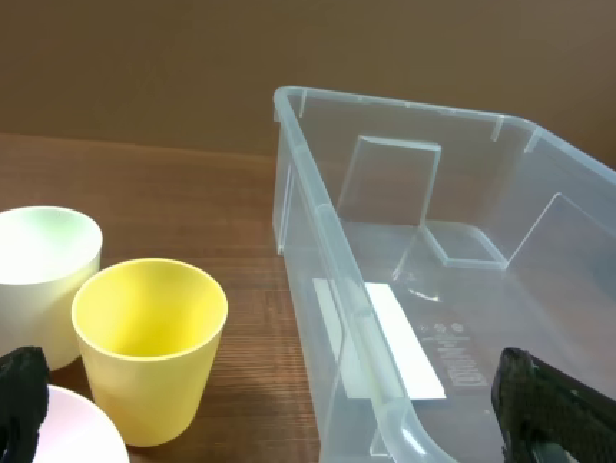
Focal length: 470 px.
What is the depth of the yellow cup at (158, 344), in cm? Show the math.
True size ~ 9.4 cm
Edge pixels: (136, 260), (181, 432)
Size in the image = sqrt((181 - 136)**2 + (432 - 260)**2) = 178 px
Depth = focal length * true size / size in the image = 470 * 9.4 / 178 = 24.8 cm
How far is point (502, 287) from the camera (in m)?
0.440
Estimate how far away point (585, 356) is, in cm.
36.4
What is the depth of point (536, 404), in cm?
8.0
